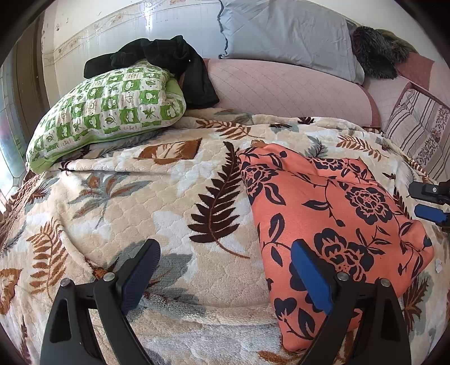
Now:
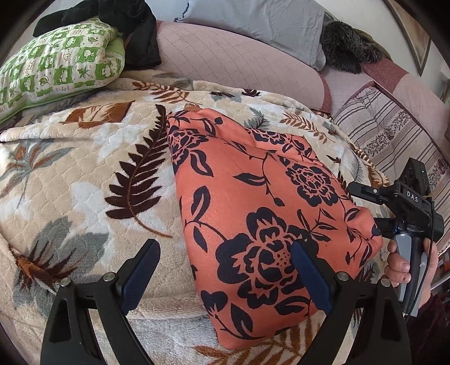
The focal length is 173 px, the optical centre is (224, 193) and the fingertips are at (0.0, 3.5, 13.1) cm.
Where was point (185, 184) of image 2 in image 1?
[262, 212]
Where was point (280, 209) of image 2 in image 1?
[341, 229]
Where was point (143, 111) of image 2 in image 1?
[212, 148]
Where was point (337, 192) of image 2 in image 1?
[391, 209]
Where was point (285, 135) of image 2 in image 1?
[342, 160]
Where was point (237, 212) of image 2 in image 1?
[306, 233]
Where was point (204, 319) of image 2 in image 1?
[272, 327]
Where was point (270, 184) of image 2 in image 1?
[333, 207]
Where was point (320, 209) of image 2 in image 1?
[376, 226]
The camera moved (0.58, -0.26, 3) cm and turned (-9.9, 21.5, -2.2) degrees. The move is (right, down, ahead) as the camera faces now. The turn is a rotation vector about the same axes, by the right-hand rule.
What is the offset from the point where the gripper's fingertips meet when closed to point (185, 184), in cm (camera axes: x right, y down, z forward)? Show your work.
In image 1: (262, 212)
Lens distortion: too large to triangulate
Depth ≈ 14.3 cm
Right of the camera = (x - centre x) · depth / focal length = (185 - 224) · 14.3 / 173 = -3.2 cm
Down from the camera = (y - centre y) · depth / focal length = (184 - 193) · 14.3 / 173 = -0.7 cm
From the fingertips = (right, down, depth) - fingertips = (-3.2, -0.7, 14.3) - (0.0, 3.5, 13.1) = (-3.2, -4.2, 1.2) cm
Between the fingers? no
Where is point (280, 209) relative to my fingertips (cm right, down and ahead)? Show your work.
In image 1: (341, 229)
Lens distortion: too large to triangulate
Depth ≈ 14.1 cm
Right of the camera ≈ 4.8 cm
Down from the camera ≈ 1.4 cm
From the fingertips = (right, down, depth) - fingertips = (4.8, 1.4, 14.1) - (0.0, 3.5, 13.1) = (4.8, -2.1, 1.0) cm
Between the fingers? maybe
